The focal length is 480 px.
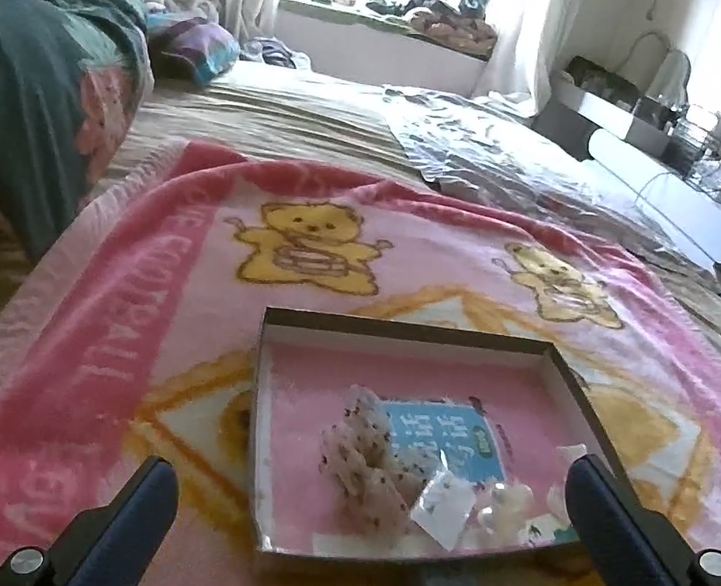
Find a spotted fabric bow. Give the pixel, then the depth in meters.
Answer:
(362, 474), 0.301 meters

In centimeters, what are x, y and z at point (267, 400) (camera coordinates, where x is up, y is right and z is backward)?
(-8.5, -7.5, -37.0)

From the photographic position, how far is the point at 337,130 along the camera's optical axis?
41.30 inches

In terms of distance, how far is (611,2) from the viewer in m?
2.343

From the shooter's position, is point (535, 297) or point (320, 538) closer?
point (320, 538)

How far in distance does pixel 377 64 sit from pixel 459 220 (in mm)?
2275

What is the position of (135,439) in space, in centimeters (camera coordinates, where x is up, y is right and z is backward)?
(-10.4, -16.5, -30.9)

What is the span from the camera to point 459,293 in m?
0.582

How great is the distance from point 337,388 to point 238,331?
0.352 feet

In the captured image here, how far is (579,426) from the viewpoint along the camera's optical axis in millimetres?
411

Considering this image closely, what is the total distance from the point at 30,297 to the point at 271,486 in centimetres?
28.1

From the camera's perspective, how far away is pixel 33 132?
0.346m

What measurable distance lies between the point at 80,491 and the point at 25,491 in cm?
4.2

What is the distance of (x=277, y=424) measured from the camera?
0.353m

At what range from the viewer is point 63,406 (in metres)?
0.311

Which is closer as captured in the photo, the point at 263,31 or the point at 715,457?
the point at 715,457

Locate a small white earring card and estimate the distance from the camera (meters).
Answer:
(444, 513), 0.300 meters

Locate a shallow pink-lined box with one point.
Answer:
(292,373)

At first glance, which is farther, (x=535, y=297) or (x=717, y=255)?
(x=717, y=255)

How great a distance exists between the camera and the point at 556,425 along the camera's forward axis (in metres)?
0.425
